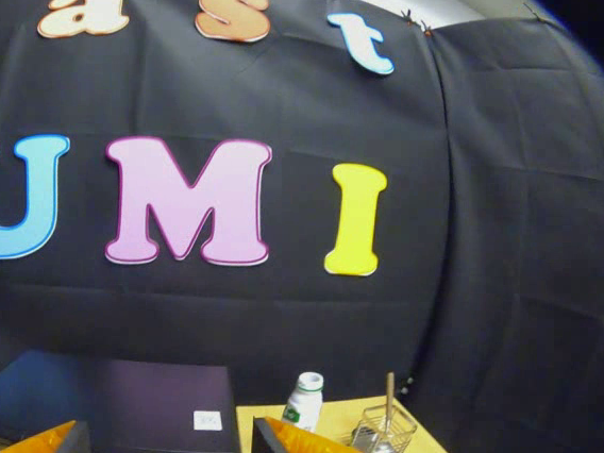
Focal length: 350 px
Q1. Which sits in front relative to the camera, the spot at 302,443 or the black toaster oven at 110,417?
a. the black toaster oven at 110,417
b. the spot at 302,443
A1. b.

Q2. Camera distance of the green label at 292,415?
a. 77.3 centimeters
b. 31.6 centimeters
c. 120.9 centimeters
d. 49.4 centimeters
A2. d.

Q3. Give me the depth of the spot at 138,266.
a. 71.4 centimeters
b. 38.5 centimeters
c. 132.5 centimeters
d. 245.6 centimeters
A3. a.

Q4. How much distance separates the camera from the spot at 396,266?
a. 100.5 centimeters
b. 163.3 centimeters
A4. a.

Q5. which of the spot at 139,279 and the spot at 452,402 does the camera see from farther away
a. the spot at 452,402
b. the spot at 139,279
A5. a.

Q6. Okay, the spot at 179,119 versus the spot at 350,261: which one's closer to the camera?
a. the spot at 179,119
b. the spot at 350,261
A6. a.

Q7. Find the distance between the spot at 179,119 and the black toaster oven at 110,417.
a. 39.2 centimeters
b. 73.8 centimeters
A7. b.

